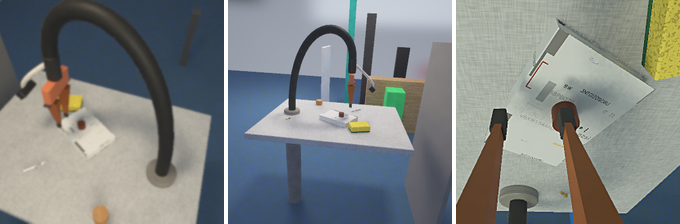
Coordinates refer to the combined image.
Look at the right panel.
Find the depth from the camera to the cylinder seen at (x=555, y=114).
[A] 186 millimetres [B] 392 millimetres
[A]
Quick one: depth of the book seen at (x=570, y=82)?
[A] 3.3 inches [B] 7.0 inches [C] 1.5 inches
[B]
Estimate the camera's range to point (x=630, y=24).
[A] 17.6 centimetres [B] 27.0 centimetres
[A]
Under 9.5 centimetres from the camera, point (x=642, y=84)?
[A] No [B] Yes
[A]
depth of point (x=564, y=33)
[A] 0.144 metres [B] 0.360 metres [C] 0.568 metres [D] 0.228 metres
[A]
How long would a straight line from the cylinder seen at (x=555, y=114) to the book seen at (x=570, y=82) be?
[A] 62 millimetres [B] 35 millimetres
[B]
